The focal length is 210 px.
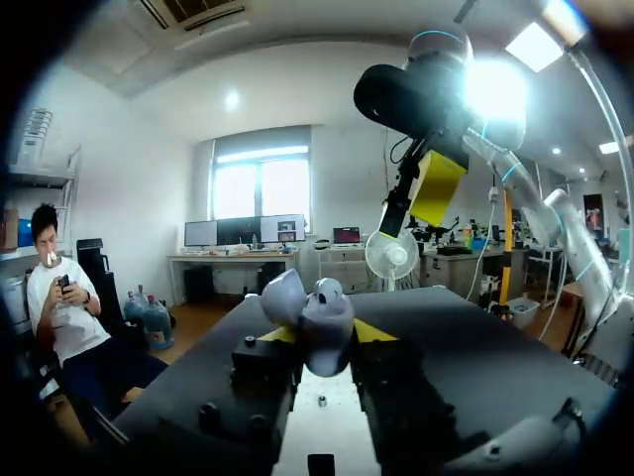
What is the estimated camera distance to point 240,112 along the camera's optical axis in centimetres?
216.6

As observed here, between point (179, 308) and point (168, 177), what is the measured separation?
180.7 cm

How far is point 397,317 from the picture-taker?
0.46 m

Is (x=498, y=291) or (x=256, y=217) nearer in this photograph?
(x=498, y=291)

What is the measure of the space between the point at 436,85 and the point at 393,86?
44mm

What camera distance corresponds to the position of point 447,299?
0.53 meters

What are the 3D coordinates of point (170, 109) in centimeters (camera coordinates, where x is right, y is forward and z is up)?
(-192.2, 163.4, 164.5)

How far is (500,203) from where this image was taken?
2.46 metres

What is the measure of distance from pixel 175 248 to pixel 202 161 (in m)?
1.48

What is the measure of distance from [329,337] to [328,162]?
2971 mm

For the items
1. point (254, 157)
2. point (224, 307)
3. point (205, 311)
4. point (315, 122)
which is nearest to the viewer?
point (205, 311)

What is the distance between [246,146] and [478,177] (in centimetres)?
369.4

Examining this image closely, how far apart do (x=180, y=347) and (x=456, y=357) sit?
1.97m

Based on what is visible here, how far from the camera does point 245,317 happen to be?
485 millimetres

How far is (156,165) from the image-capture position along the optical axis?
1.89 metres

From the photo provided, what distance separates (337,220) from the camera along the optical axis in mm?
2850

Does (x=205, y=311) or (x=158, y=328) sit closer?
(x=158, y=328)

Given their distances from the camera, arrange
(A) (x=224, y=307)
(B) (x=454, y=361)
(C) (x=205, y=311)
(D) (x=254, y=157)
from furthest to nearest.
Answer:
(D) (x=254, y=157)
(A) (x=224, y=307)
(C) (x=205, y=311)
(B) (x=454, y=361)

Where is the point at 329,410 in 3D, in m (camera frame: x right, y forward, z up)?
(0.004, 0.186, -0.195)

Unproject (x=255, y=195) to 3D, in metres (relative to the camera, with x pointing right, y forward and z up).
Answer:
(-1.055, 2.920, 0.692)

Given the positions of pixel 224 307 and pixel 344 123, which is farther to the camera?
pixel 344 123

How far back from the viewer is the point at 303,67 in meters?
1.54

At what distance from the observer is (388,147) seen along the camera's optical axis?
2.76 meters
